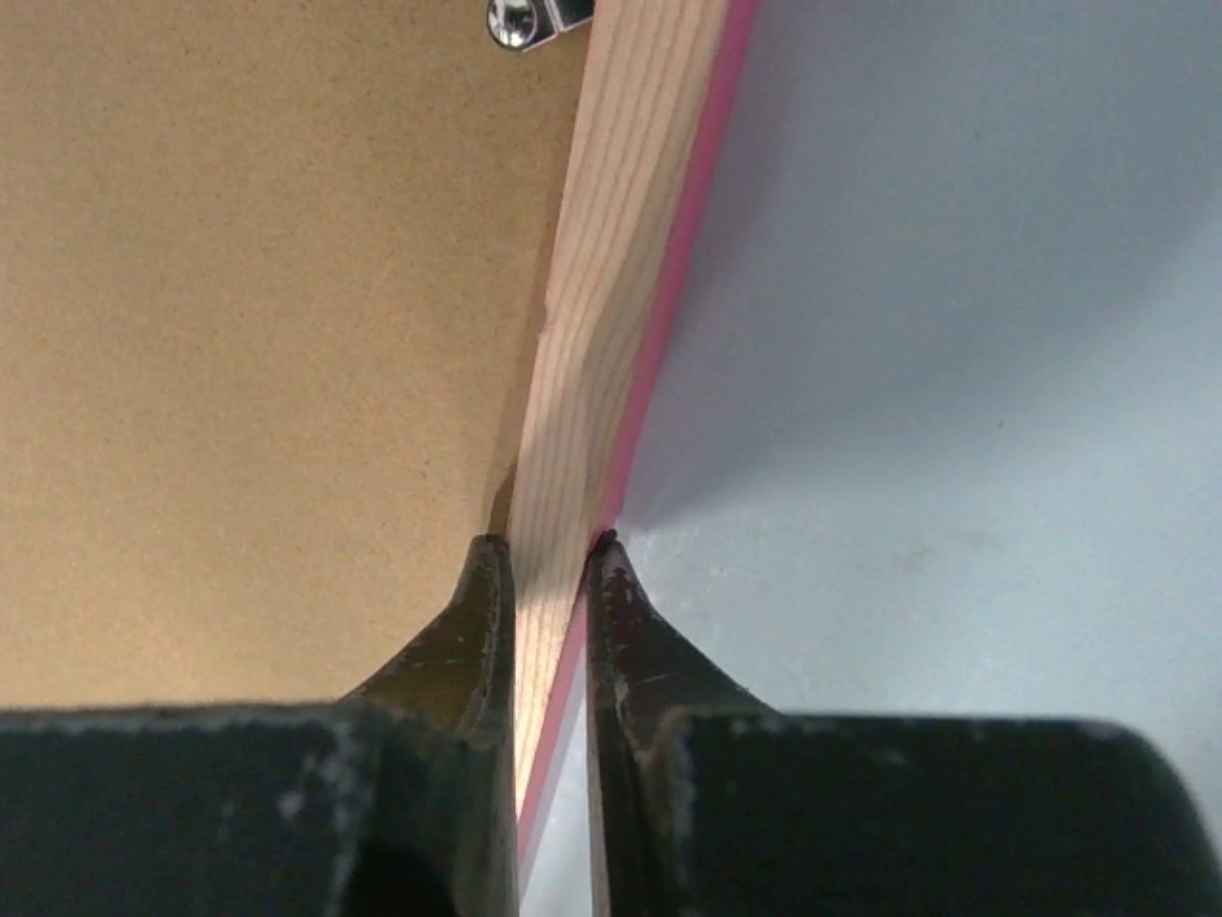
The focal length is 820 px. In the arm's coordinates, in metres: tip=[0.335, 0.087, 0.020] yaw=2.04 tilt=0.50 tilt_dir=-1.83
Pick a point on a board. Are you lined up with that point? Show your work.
Board: at (126, 325)
Spot straight below the gripper: (572, 533)
Error right in the picture ≈ -0.092 m
Error up in the picture ≈ 0.030 m
Picture right, in the arm's axes = (cos(yaw), sin(yaw)) = (cos(2.04), sin(2.04)) = (-0.452, 0.892)
Picture up, in the arm's axes = (-sin(yaw), cos(yaw)) = (-0.892, -0.452)
Move = error right · picture right + error up · picture up = -0.092 · (-0.452, 0.892) + 0.030 · (-0.892, -0.452) = (0.015, -0.096) m
New position = tip + move = (0.335, 0.087) + (0.015, -0.096) = (0.350, -0.009) m
Distance to move = √(0.015² + (-0.096)²) = 0.097 m
Lined up (within 0.02 m)? 0.097 ≥ 0.02, so no
